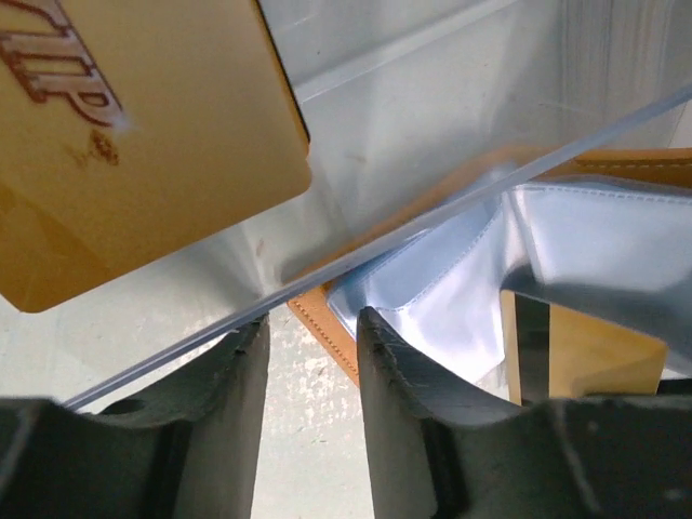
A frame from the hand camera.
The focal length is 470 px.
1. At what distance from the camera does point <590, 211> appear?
approximately 14.5 cm
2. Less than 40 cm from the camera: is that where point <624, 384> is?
yes
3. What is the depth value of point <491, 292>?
approximately 18.0 cm
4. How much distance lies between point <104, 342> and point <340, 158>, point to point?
approximately 8.9 cm
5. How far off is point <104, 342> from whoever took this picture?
approximately 13.6 cm
